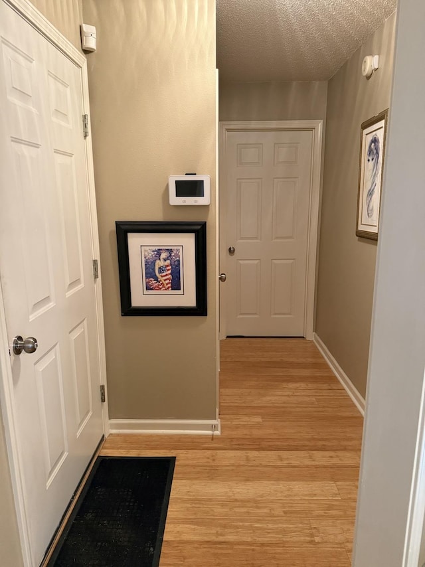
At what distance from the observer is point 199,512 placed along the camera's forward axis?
1811 millimetres

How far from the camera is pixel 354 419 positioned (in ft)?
8.48

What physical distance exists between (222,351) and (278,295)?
846 millimetres

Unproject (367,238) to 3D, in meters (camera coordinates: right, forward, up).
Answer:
(1.04, 2.58, 0.30)

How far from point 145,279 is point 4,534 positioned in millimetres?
1316

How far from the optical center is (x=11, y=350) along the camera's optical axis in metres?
1.31

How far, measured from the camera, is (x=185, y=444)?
91.7 inches

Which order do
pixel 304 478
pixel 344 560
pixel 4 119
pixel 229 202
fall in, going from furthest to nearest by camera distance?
pixel 229 202
pixel 304 478
pixel 344 560
pixel 4 119

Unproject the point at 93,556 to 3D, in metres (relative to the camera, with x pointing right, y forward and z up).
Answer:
(-0.49, 1.58, -1.12)

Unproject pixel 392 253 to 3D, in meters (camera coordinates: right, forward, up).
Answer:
(0.29, 0.62, 0.05)

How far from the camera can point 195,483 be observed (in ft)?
6.57

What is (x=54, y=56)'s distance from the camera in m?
1.64

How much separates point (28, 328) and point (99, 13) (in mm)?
1619

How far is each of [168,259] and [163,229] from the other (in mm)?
176

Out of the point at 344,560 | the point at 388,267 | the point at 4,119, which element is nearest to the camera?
the point at 388,267

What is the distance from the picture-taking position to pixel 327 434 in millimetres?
2430

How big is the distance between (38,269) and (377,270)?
1279 mm

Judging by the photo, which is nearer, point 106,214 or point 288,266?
point 106,214

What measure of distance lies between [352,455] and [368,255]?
1258 mm

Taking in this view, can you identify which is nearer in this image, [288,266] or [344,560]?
[344,560]

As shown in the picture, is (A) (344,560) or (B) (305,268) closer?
(A) (344,560)

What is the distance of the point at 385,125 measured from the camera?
7.50 feet

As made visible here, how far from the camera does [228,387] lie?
10.0 ft
